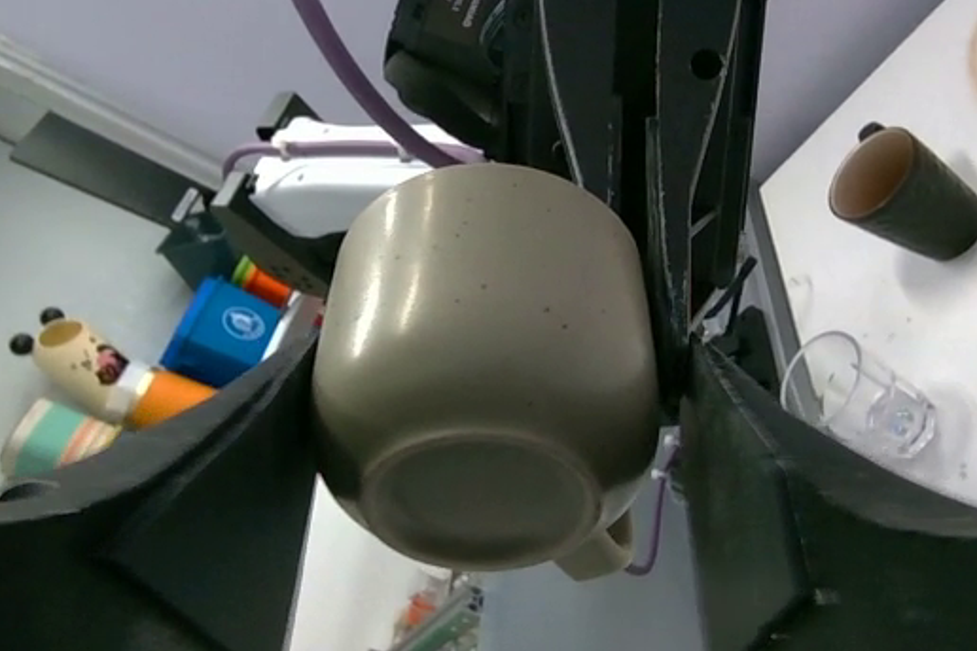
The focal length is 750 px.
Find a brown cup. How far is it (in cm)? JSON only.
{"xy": [907, 195], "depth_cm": 45.3}
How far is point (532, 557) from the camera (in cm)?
13.1
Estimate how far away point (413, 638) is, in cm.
95.2
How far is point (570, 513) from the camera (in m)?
0.123
